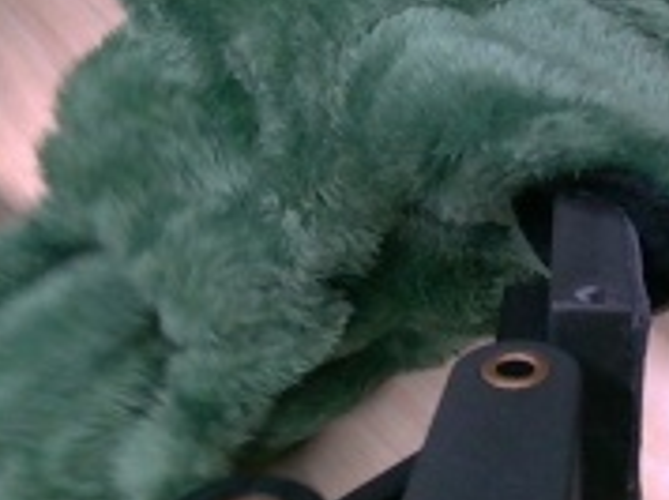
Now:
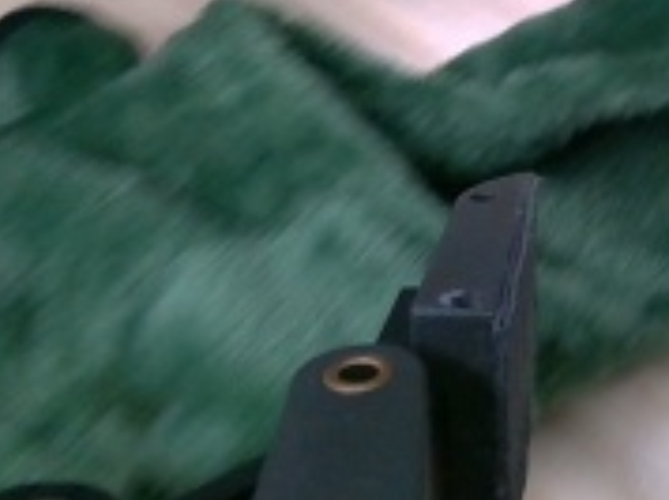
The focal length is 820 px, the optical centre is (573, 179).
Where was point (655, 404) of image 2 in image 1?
out of view
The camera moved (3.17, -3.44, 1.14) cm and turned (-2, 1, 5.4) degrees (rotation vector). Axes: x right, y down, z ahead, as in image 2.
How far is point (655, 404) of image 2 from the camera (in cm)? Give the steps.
Match in image 1: out of view, so can't triangulate
Depth ≈ 17.0 cm
